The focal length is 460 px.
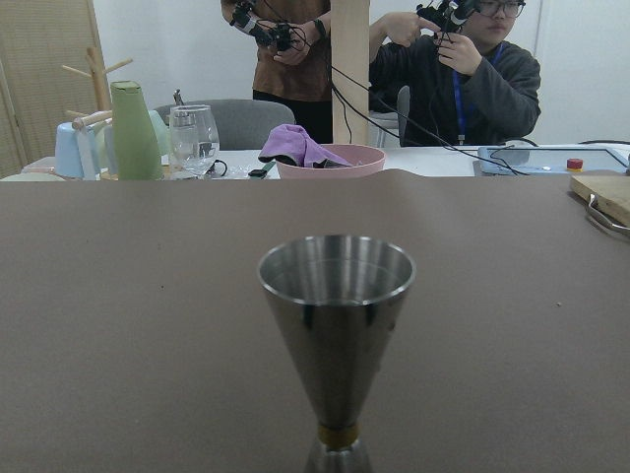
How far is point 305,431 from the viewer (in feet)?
0.75

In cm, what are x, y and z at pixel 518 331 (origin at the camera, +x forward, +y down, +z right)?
(30.2, 6.1, 13.4)

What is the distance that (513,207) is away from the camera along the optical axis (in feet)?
1.71

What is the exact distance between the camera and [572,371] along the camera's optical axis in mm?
264

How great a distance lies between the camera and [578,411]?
0.23m

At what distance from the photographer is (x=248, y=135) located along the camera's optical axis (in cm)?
136.8

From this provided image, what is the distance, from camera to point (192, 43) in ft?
7.70

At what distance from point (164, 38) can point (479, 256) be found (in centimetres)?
237.4

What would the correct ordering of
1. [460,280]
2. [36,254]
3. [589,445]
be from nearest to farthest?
[589,445] → [460,280] → [36,254]

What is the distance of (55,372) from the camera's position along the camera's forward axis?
10.87 inches

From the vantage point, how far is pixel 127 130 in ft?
2.30

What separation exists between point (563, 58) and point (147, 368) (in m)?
2.63

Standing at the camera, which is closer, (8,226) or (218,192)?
(8,226)

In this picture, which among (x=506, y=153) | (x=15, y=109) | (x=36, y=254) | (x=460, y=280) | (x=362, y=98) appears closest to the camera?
(x=460, y=280)

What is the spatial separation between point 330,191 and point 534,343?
353 mm

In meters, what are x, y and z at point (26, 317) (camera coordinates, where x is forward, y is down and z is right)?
(0.335, 0.058, -0.212)

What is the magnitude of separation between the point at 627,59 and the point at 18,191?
8.938 ft

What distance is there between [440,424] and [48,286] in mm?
325

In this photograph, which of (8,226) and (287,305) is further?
(8,226)

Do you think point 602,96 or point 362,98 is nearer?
point 362,98

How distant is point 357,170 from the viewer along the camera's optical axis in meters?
0.74

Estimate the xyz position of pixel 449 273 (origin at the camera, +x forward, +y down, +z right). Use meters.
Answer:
(0.379, 0.028, 0.111)

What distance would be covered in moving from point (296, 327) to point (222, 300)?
0.24m
